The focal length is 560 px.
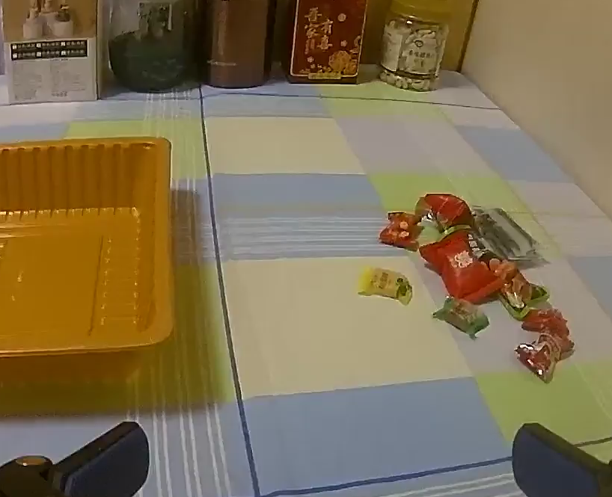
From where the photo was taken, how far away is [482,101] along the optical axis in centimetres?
85.9

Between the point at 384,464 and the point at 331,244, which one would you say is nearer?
the point at 384,464

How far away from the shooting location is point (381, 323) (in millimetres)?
437

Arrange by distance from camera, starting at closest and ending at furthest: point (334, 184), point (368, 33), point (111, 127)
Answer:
point (334, 184) → point (111, 127) → point (368, 33)

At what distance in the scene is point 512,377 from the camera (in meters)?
0.402

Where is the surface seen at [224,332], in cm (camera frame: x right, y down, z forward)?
(-6.1, 6.3, 41.5)

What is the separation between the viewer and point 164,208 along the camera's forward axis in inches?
16.76

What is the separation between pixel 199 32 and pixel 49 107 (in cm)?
24.2

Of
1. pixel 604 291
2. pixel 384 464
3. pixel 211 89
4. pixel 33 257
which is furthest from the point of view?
pixel 211 89

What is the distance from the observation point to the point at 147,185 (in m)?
0.509

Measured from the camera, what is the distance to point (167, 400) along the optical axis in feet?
1.173

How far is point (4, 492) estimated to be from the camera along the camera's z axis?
74mm

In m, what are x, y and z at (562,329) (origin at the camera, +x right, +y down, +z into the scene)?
(0.217, 0.066, 0.436)

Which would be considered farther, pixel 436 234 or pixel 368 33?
pixel 368 33

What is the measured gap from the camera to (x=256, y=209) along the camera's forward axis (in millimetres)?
548

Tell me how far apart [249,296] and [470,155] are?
390 millimetres

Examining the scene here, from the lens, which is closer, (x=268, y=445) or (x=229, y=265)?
(x=268, y=445)

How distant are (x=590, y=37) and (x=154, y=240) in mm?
594

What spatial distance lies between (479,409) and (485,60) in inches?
27.22

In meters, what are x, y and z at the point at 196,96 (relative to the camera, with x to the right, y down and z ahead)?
(-0.154, -0.214, 0.755)

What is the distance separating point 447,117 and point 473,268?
0.386 metres

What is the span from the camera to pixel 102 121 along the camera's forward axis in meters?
0.672

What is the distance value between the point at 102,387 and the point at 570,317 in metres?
0.397
